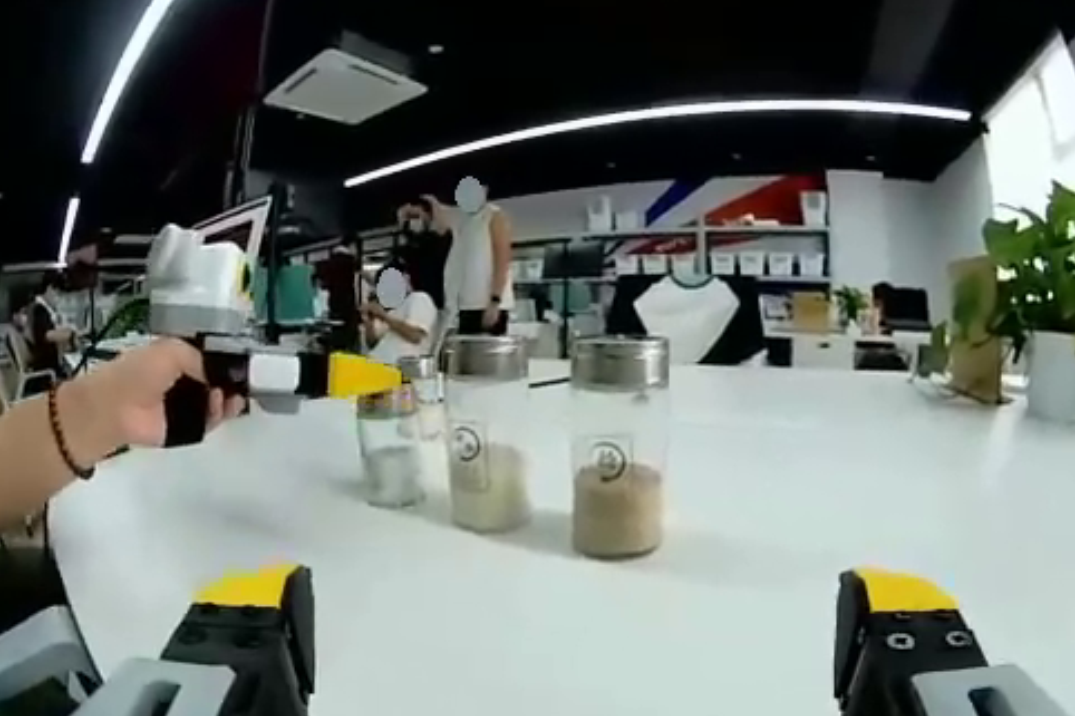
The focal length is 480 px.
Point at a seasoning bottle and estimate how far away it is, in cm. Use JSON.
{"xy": [616, 373], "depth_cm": 23.7}
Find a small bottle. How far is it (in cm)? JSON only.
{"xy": [384, 413], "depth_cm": 31.0}
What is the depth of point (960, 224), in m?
3.181
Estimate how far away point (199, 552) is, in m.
0.212
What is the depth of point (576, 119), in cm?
370.6
